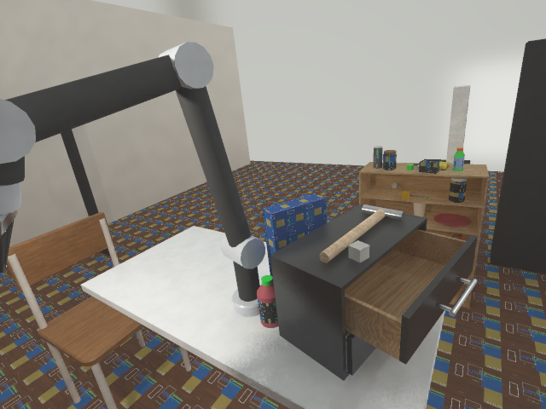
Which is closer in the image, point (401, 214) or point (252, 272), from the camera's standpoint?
point (401, 214)

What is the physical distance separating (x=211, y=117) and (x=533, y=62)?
2.02 m

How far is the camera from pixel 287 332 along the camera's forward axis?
74.1 cm

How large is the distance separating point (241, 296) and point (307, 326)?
0.26m

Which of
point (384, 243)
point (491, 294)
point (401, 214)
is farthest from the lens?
point (491, 294)

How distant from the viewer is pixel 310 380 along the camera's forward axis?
2.119 ft

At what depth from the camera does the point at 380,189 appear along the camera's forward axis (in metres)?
1.99

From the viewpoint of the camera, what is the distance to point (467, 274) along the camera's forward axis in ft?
2.32

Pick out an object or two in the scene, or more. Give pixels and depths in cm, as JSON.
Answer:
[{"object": "hammer", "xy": [361, 229], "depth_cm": 72.4}, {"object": "bottle", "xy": [267, 302], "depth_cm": 77.3}, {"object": "cube", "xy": [358, 251], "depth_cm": 62.1}]

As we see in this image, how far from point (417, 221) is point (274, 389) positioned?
52.7cm

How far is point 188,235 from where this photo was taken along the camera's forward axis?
1.41 meters

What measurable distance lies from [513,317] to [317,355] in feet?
5.41

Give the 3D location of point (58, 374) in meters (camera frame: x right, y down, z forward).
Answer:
(-1.174, 0.932, 1.649)

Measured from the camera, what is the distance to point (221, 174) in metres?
0.71

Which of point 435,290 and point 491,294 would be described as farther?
point 491,294

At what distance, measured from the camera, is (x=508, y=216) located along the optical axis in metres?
2.03

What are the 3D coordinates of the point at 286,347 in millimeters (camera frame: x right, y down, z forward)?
(32, 349, 736)

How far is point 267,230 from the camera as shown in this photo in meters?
0.80
